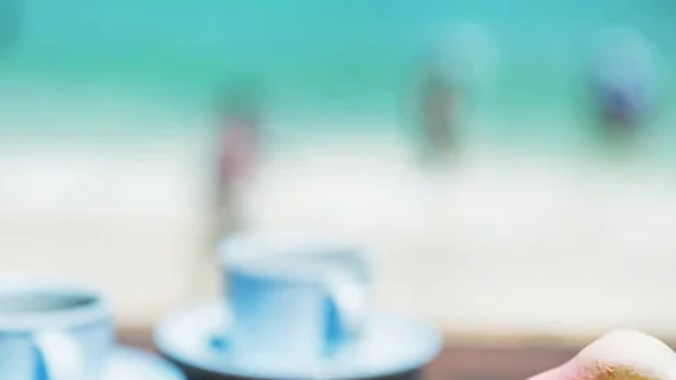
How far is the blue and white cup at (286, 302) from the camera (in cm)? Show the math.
Opposite edges: (225, 295), (370, 295)
True size ≈ 10.5 cm
Size in pixels = 370 - 225 = 145 px
Focal length ≈ 1240 px
Depth = focal length · true size / size in pixels = 1240 · 10.5 / 145 = 89.8 cm
